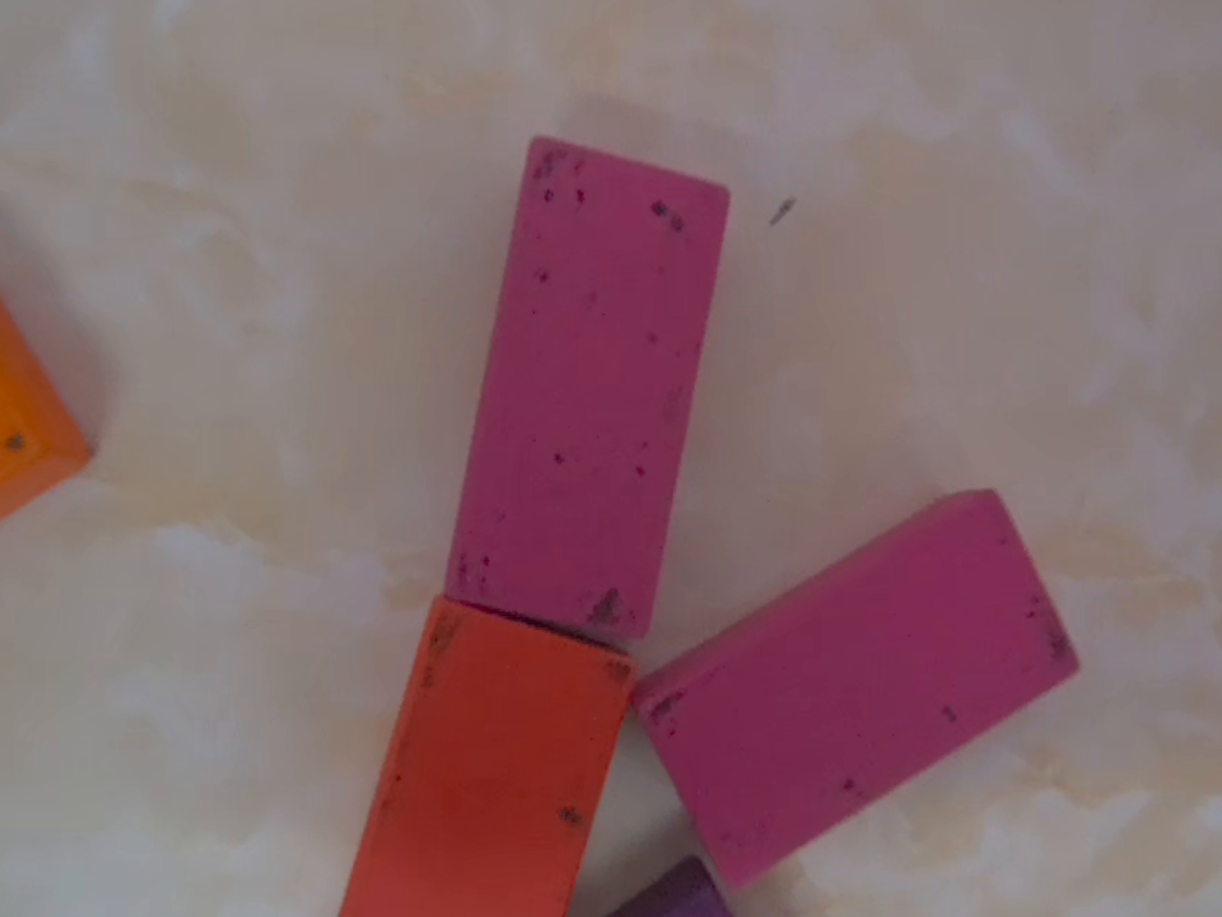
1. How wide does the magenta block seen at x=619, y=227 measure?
Around 2.8 cm, I'd say.
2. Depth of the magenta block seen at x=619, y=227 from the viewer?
It's roughly 12.9 cm from the lens.
